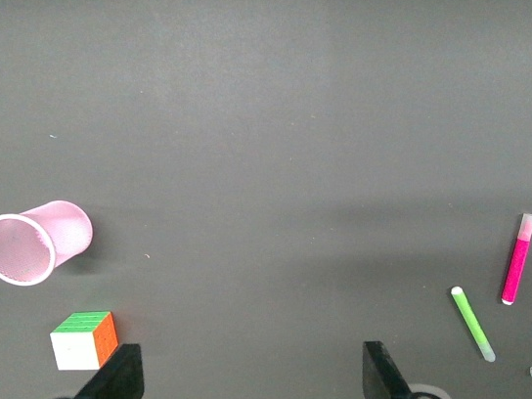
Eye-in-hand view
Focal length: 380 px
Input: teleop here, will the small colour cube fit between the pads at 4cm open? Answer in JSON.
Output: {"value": false}
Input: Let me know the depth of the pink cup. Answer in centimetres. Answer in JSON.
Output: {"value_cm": 47.7}
